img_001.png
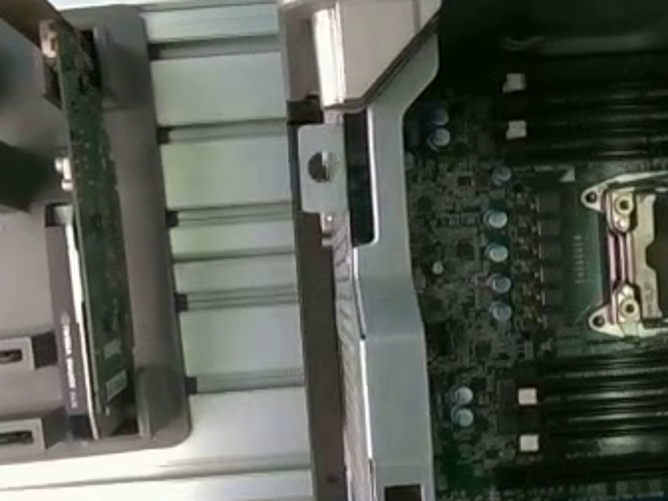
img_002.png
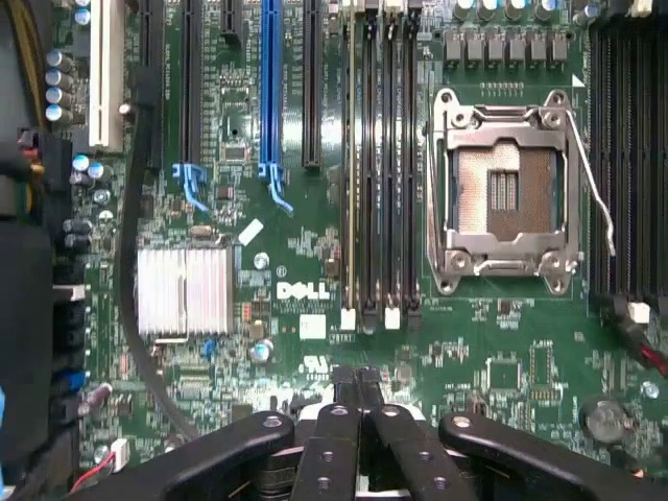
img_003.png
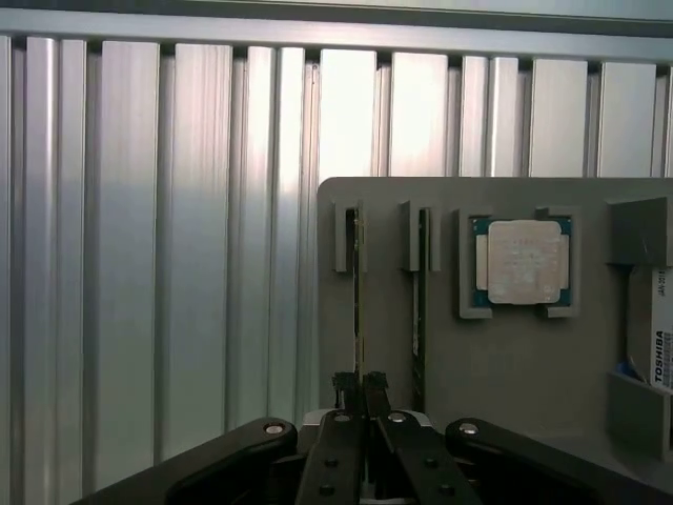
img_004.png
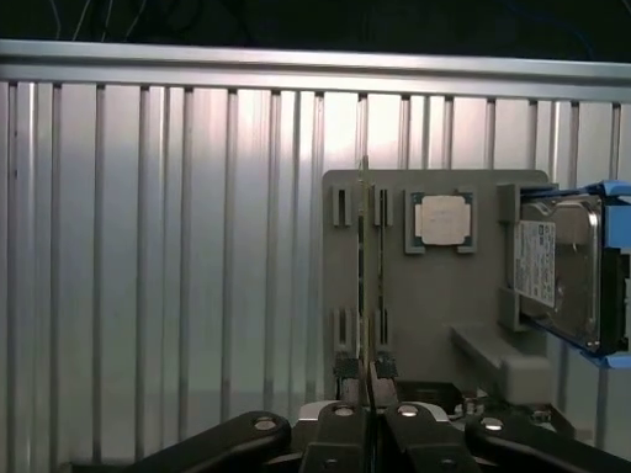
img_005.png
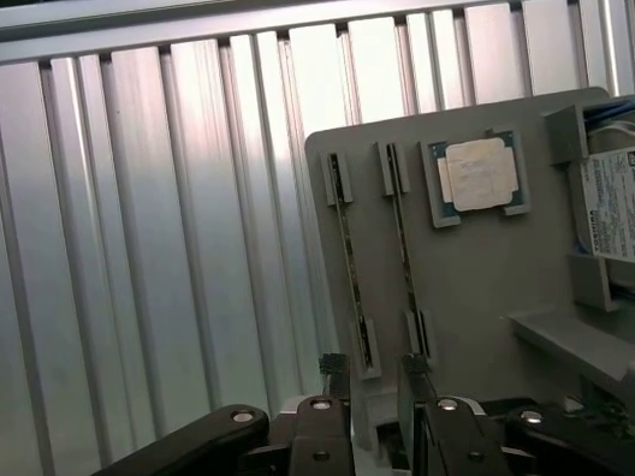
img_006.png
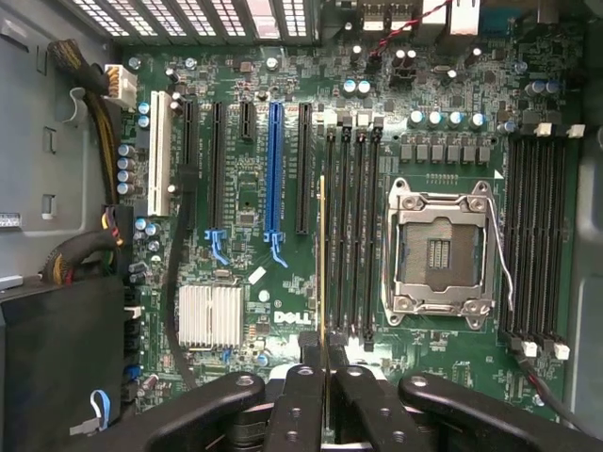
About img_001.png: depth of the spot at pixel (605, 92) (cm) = 35.8
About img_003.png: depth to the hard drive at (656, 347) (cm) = 20.2
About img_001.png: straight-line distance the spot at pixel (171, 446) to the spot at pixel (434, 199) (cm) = 16.6
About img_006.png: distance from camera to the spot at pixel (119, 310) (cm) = 24.3
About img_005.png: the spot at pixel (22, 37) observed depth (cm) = 32.3
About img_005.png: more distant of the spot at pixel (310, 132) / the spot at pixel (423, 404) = spot at pixel (310, 132)
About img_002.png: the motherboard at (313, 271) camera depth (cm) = 20.7
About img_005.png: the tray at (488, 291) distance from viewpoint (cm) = 31.1
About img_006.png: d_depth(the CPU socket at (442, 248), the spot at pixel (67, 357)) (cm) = 6.0
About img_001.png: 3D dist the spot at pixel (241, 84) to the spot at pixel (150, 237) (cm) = 8.4
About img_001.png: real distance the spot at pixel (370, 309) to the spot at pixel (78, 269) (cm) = 13.0
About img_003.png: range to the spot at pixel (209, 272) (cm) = 23.0
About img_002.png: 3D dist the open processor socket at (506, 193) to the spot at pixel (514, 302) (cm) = 5.4
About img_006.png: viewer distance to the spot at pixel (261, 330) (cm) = 26.7
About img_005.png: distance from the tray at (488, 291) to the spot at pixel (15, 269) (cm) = 32.0
